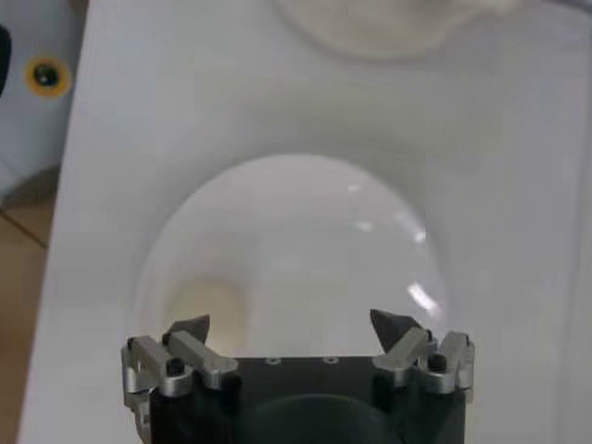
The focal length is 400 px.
Query: Which is nearer to the camera, would you say: the surface at (41, 199) or the surface at (220, 260)?
Result: the surface at (220, 260)
Query: When you look at this photo, can you tell me which of the two, the surface at (153, 103) or the surface at (541, 53), is positioned farther away from the camera that took it?
Result: the surface at (541, 53)
Query: Along the viewing direction, how far away is the surface at (109, 68)? Report lengths in m.
Result: approx. 0.363 m
Query: What's the range from the camera to the surface at (533, 23)? Report lengths in m.
Result: approx. 0.501 m
Query: What distance separates the surface at (134, 205) from the camera? Report lengths in m.
Result: approx. 0.365 m
Query: What's the as-the-crow-flies distance from the surface at (220, 260) to the surface at (109, 68)? Report lengths in m.
Result: approx. 0.208 m
